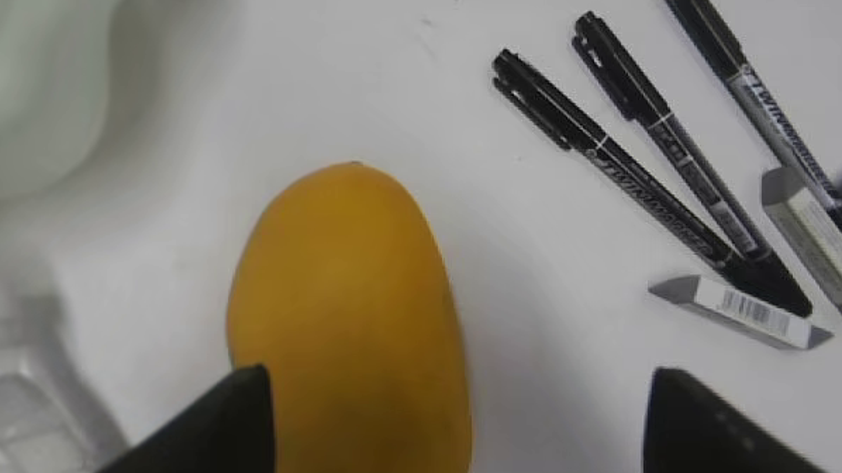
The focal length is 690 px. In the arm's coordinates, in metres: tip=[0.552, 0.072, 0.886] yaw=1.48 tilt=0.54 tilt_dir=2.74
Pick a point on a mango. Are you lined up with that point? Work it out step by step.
Mango: at (351, 370)
Going straight down, the gripper lands at: (408, 399)
Gap right in the image ≈ -0.016 m
Gap up in the image ≈ 0.008 m
Image right, in the arm's axes = (cos(yaw), sin(yaw)) = (cos(1.48), sin(1.48)) = (0.091, 0.996)
Image up, in the arm's axes = (-sin(yaw), cos(yaw)) = (-0.996, 0.091)
Move = gap right × image right + gap up × image up = -0.016 × (0.091, 0.996) + 0.008 × (-0.996, 0.091) = (-0.009, -0.015) m
Goal = tip + move = (0.552, 0.072) + (-0.009, -0.015) = (0.543, 0.057) m
Length of the move = √((-0.009)² + (-0.015)²) = 0.017 m
Lined up (within 0.02 m)? 0.017 < 0.02, so yes
